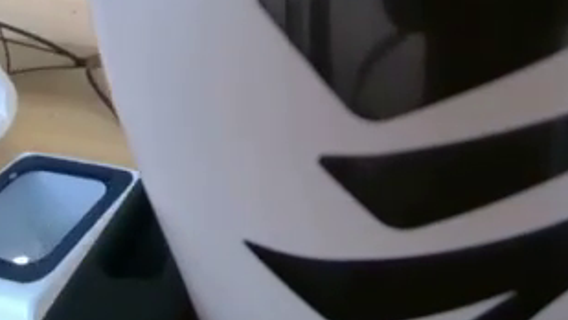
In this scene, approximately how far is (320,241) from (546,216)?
0.068 feet

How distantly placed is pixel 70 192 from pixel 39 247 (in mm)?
44

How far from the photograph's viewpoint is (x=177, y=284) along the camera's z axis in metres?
0.084

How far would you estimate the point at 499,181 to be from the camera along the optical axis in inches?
2.04

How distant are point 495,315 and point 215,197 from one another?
3.0 centimetres

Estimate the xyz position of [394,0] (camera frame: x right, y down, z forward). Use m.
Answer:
(0.008, -0.012, 0.044)

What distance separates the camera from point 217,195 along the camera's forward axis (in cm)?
6.0

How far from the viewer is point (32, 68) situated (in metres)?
0.728

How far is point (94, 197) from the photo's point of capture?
36.3cm

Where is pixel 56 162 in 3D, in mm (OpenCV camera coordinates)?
(-138, 1, 395)

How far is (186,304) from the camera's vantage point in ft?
0.269

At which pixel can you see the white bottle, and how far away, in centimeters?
(475, 103), 4.8 centimeters

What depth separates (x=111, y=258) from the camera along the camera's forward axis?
0.291 ft

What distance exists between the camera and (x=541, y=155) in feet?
0.164

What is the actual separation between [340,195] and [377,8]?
0.058 ft
